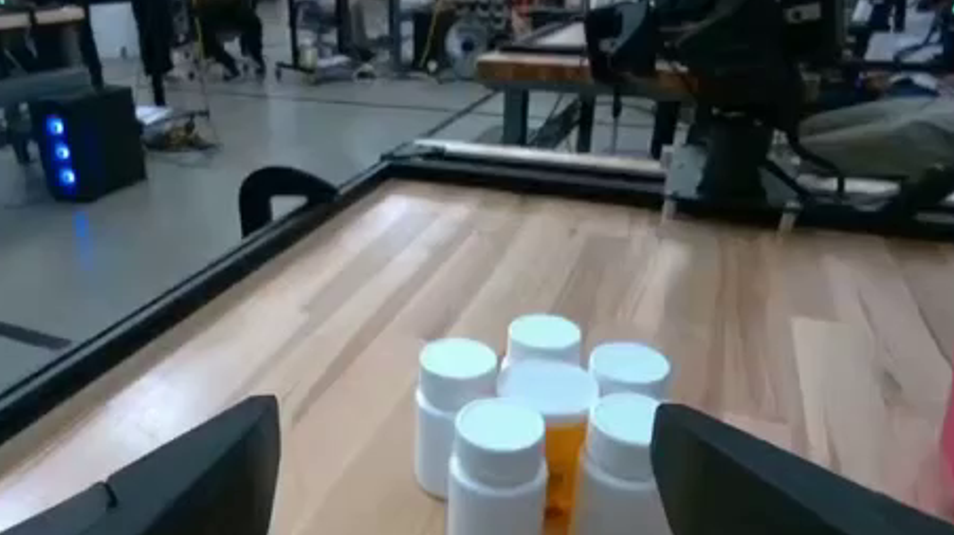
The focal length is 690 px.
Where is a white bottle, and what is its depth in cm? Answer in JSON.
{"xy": [498, 468], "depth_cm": 26.2}
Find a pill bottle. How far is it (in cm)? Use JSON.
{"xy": [455, 358], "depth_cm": 31.6}
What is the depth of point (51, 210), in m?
3.21
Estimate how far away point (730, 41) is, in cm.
47.0
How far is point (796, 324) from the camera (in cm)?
48.2
